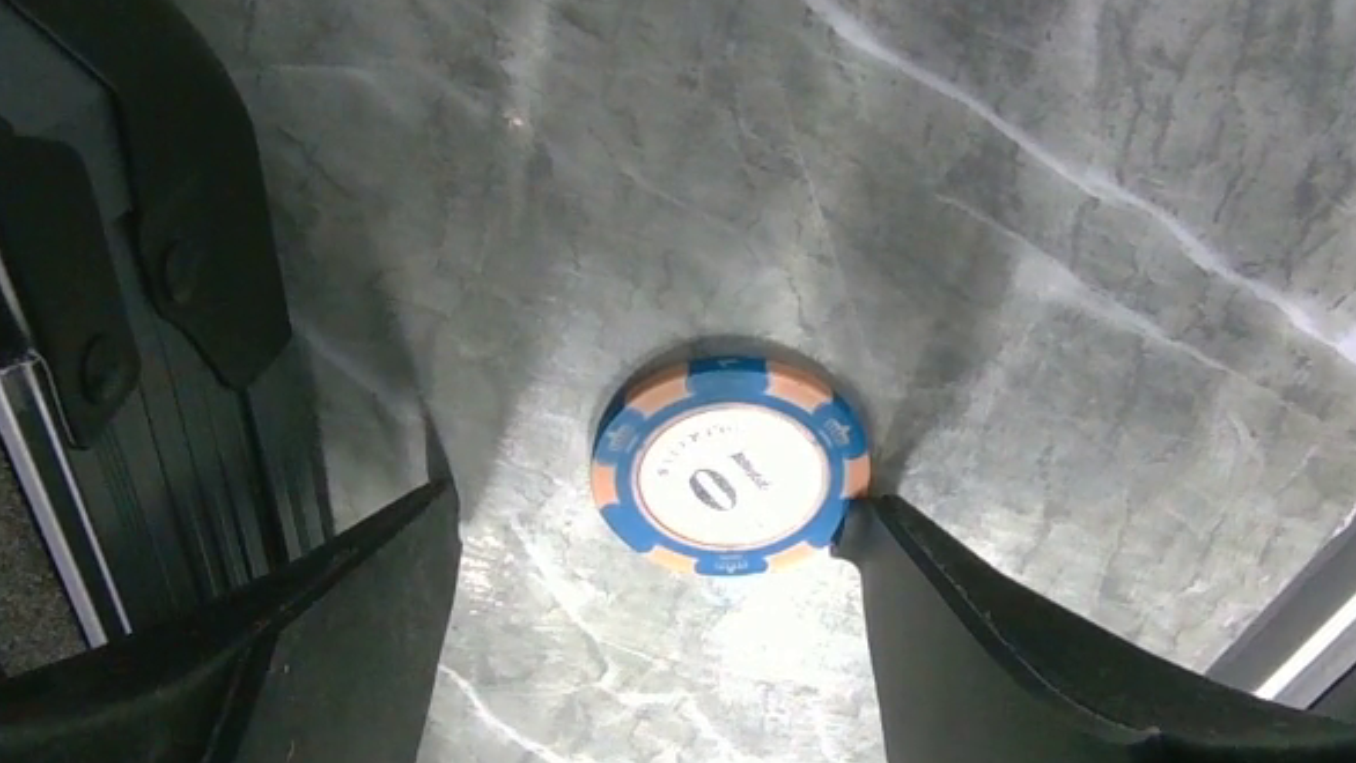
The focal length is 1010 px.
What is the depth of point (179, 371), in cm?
9.8
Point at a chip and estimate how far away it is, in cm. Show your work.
Position in the image: (732, 456)
Opposite edges: (593, 465), (868, 465)
Size in the image = 868 - 593 = 275 px
Real size ≈ 3.9 cm
Distance = focal length * real size / size in the image = 1010 * 3.9 / 275 = 14.3 cm
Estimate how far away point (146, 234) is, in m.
0.09
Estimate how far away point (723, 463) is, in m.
0.14
